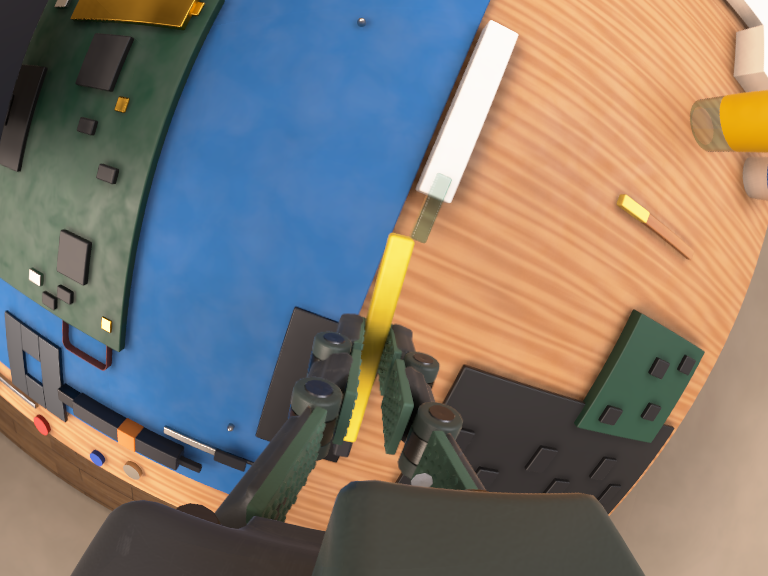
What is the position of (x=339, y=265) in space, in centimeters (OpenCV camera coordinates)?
(-4.0, -2.0, 32.3)

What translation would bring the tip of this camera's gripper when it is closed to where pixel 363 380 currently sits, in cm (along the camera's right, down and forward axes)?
(-0.5, 1.5, 1.2)

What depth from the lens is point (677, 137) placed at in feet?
1.000

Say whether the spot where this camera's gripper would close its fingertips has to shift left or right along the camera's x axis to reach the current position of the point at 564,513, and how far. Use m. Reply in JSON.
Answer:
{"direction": "right", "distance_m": 0.025}

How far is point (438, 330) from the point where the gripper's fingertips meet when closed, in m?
0.194

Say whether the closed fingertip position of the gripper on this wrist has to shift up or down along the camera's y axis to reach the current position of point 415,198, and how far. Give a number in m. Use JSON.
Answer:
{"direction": "up", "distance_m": 0.114}

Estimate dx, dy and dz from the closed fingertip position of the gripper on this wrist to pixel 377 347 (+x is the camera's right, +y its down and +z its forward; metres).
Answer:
(0.003, -0.004, 0.008)

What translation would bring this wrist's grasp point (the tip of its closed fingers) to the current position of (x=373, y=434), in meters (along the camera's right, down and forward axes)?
(-0.006, 0.134, 0.215)

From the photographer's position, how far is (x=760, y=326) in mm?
736

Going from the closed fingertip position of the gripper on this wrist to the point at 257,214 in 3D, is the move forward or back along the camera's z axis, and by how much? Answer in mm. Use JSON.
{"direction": "forward", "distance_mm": 137}

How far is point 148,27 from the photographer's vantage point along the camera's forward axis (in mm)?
233

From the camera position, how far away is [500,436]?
381mm

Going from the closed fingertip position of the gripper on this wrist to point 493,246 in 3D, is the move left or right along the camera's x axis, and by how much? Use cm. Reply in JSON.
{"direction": "right", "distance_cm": 11.1}

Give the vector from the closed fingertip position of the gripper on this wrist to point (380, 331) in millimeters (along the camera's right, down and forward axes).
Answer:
(4, -12, 5)

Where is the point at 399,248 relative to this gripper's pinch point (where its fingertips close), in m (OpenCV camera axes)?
(0.013, -0.051, -0.005)

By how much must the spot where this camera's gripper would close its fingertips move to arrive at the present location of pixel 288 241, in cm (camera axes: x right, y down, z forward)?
(-8.1, -7.5, 14.5)

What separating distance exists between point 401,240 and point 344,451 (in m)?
0.128

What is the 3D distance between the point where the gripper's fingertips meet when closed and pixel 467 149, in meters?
0.204
